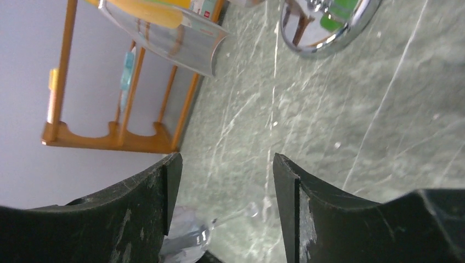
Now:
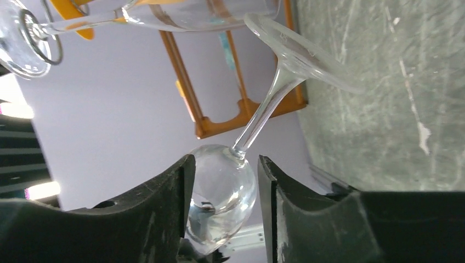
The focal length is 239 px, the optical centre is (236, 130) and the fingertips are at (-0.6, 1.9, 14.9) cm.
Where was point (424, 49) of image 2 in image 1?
[285, 149]
